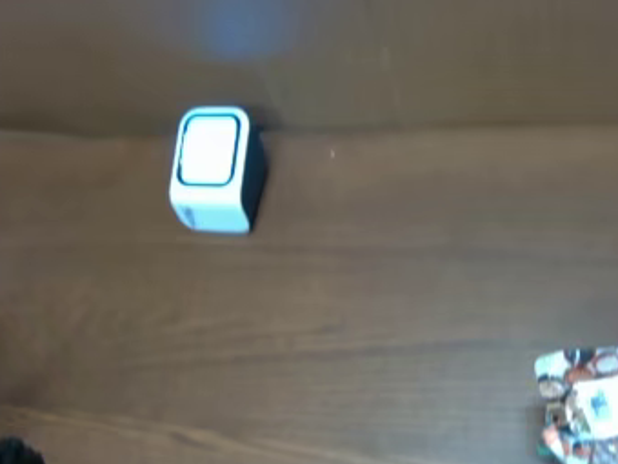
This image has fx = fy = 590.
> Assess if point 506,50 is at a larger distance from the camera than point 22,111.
no
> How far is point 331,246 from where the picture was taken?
65.7cm
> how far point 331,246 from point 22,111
52.7cm
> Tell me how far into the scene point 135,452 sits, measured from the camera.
60.3cm
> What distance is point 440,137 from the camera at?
68.9cm
